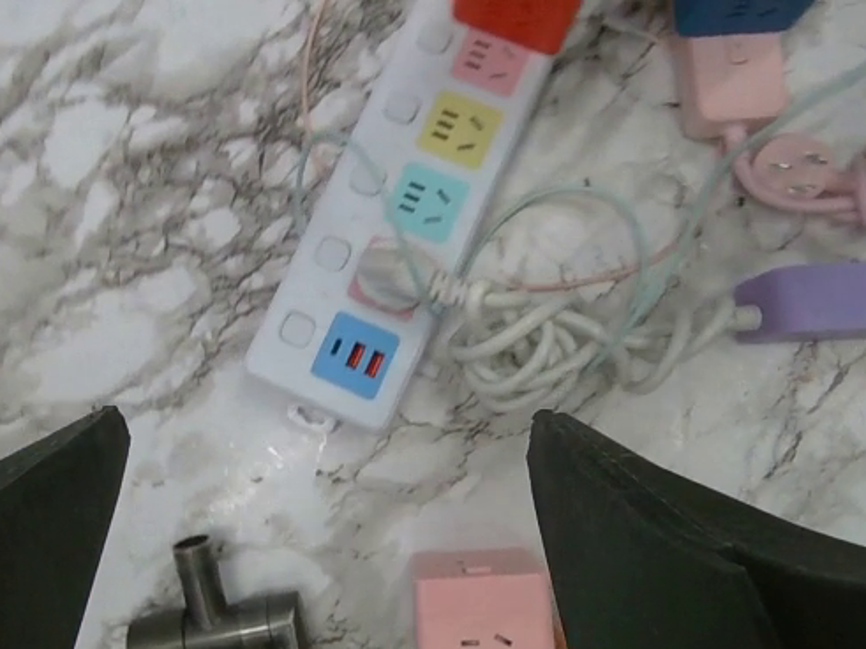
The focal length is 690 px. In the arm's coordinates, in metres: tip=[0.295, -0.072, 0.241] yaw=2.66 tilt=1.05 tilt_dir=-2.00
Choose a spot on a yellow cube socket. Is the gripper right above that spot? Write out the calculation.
Yellow cube socket: pixel (457, 133)
Where the gripper would land: (382, 450)
Offset right in the picture ~ 0.041 m
Offset up in the picture ~ 0.158 m
Picture right, in the arm's axes = (cos(yaw), sin(yaw)) = (cos(2.66), sin(2.66)) = (-0.886, 0.463)
Picture up, in the arm's axes = (-sin(yaw), cos(yaw)) = (-0.463, -0.886)
Move = offset right * picture right + offset up * picture up = 0.041 * (-0.886, 0.463) + 0.158 * (-0.463, -0.886) = (-0.109, -0.121) m
Goal = tip + move = (0.295, -0.072) + (-0.109, -0.121) = (0.186, -0.193) m
Length of the move = sqrt((-0.109)**2 + (-0.121)**2) = 0.163 m
Lined up (within 0.02 m)? 0.163 >= 0.02, so no
